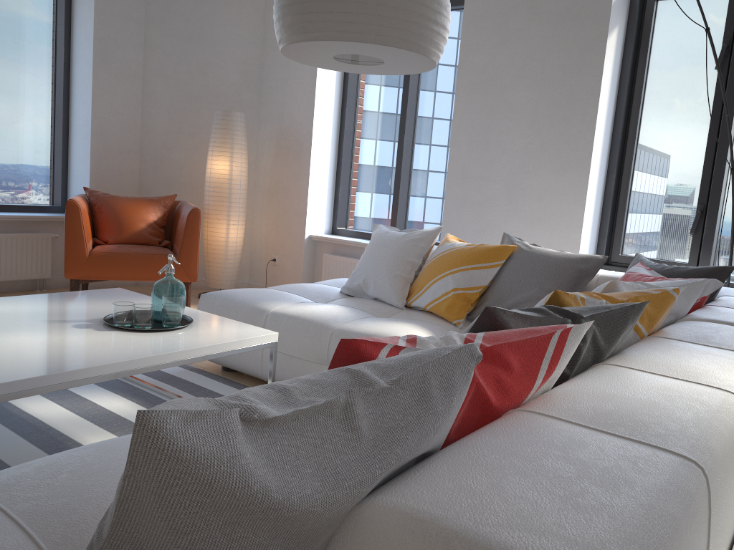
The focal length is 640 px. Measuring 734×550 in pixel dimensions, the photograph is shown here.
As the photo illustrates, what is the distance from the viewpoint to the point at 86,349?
2.02 metres

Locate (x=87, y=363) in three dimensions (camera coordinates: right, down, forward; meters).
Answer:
(-0.83, 0.26, 1.89)

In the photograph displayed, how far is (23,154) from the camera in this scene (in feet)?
17.0

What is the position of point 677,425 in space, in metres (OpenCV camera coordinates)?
(0.45, 0.22, 0.93)

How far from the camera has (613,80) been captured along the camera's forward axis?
3989mm

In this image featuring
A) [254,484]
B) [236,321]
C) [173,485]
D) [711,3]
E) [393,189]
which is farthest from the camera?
[393,189]

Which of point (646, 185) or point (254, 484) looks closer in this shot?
point (254, 484)

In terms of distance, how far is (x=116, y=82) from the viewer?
17.2 ft

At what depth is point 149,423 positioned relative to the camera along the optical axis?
471 mm

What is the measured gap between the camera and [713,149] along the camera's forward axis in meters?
3.86

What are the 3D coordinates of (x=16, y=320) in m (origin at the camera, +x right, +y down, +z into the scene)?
(-1.28, 0.17, 2.31)

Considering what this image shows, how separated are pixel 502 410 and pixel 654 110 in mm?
3719

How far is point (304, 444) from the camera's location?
2.03 ft

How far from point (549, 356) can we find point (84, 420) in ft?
6.93

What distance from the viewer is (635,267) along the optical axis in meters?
2.64

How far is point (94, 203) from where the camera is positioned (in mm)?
4681

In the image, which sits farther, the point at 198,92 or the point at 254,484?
the point at 198,92

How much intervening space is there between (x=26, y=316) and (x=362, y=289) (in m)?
1.68

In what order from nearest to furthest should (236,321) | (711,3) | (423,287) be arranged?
1. (236,321)
2. (423,287)
3. (711,3)

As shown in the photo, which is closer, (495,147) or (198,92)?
(495,147)

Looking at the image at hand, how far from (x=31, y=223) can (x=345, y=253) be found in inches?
97.7

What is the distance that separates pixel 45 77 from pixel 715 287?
5165 millimetres

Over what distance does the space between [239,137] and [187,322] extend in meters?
2.95
